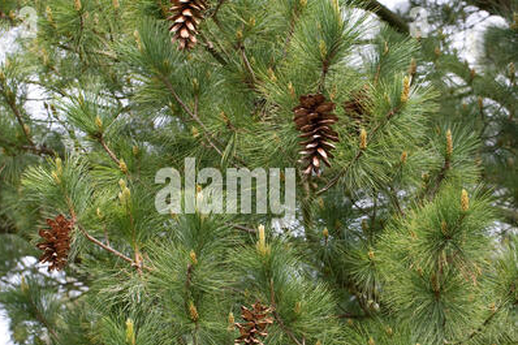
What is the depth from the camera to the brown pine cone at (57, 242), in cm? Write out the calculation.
Edges: (60, 214), (49, 271)
Actual size across the view ≈ 8.4 cm
Size in pixels = √((60 - 49)² + (271 - 214)²) = 58 px
Focal length ≈ 1850 px
Depth = focal length × actual size / size in pixels = 1850 × 8.4 / 58 = 267.9 cm
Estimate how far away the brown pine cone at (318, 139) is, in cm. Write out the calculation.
Edges: (304, 94), (319, 173)
Actual size across the view ≈ 11.7 cm
Size in pixels = √((319 - 304)² + (173 - 94)²) = 80 px
Depth = focal length × actual size / size in pixels = 1850 × 11.7 / 80 = 270.6 cm
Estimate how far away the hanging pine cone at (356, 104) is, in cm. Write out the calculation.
Edges: (357, 90), (357, 120)
Actual size across the view ≈ 4.6 cm
Size in pixels = 120 - 90 = 30 px
Depth = focal length × actual size / size in pixels = 1850 × 4.6 / 30 = 283.7 cm
